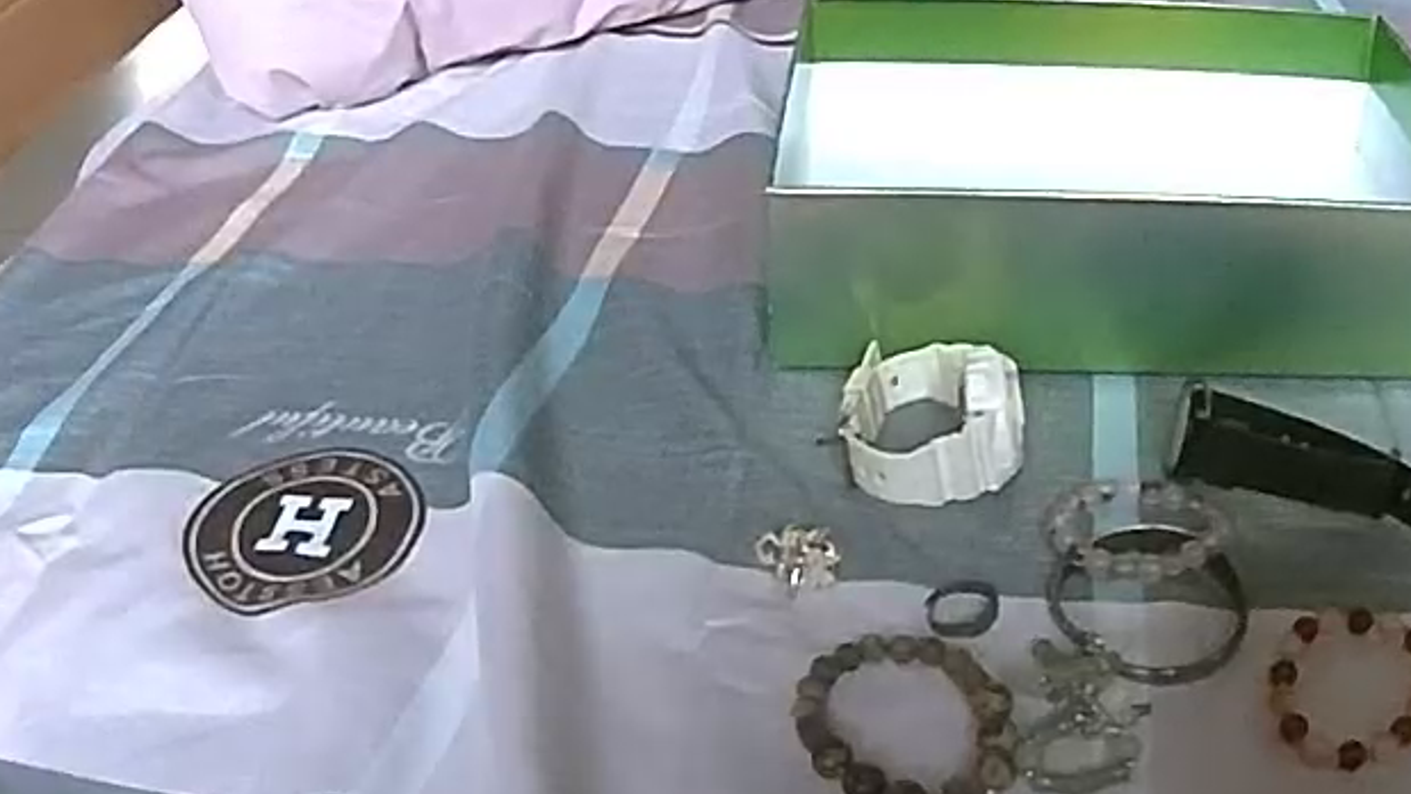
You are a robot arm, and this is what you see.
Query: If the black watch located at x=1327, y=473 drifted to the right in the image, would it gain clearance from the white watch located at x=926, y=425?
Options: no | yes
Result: yes
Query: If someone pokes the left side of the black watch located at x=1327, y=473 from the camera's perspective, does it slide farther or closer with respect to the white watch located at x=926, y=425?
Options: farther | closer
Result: farther
